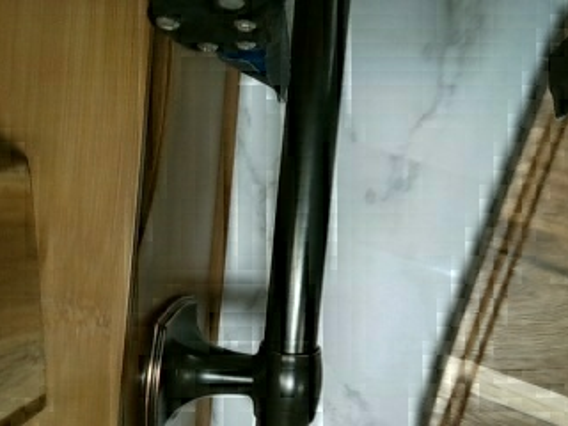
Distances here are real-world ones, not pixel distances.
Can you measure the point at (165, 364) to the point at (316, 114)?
About 109mm.
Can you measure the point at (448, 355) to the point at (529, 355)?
About 39mm.
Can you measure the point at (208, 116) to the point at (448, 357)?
About 164mm.
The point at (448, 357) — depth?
269mm.
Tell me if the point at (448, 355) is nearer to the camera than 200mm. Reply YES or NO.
NO.
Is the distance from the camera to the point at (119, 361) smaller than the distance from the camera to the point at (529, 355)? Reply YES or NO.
YES.
